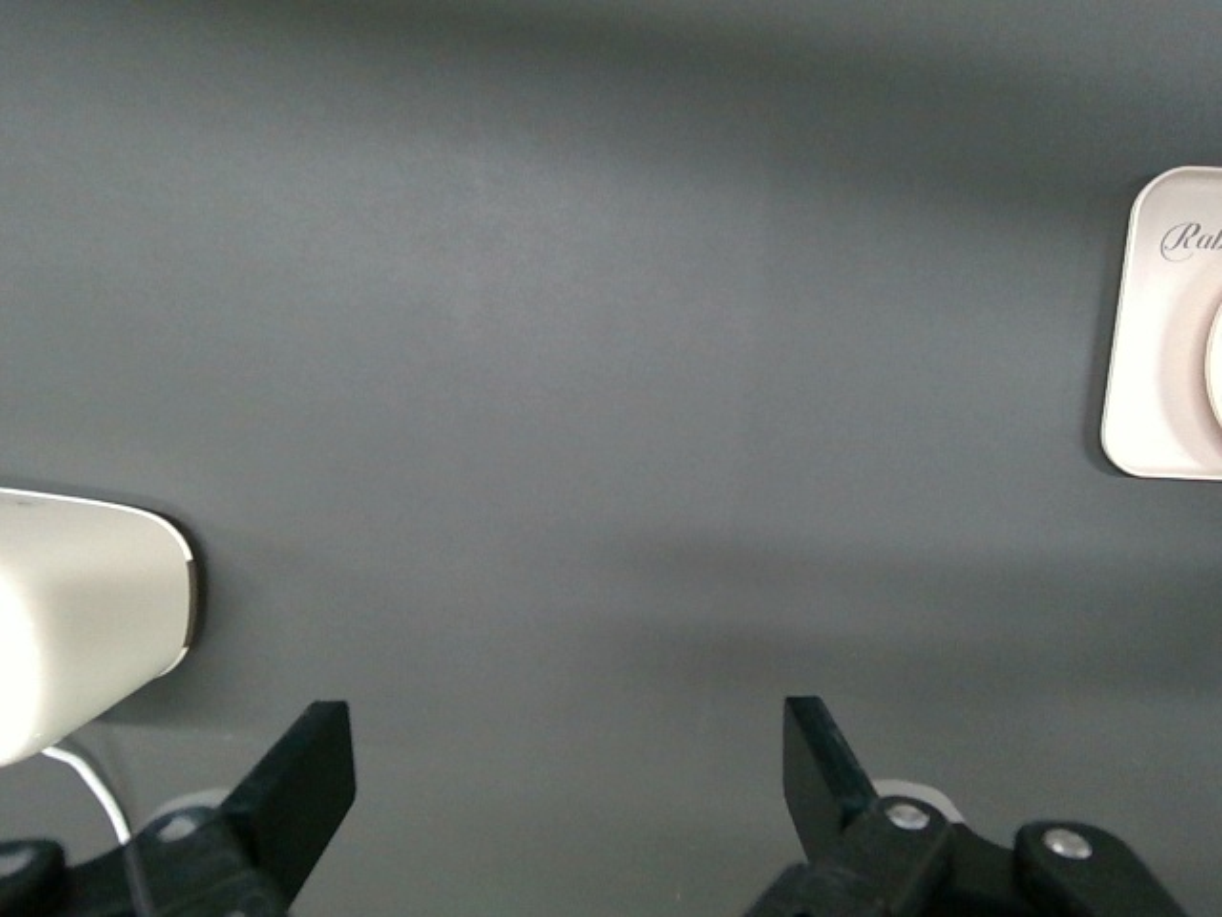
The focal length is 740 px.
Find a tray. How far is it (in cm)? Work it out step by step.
Position in the image: (1146, 383)
Endpoints: (1160, 174), (1160, 478)
Span in pixels = 478 − 174 = 304 px
Real span ≈ 21.7 cm
Distance from the camera = focal length × real span / span in pixels = 740 × 21.7 / 304 = 52.8 cm
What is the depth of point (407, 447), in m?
0.560
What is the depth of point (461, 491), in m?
0.565
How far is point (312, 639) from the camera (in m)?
0.584
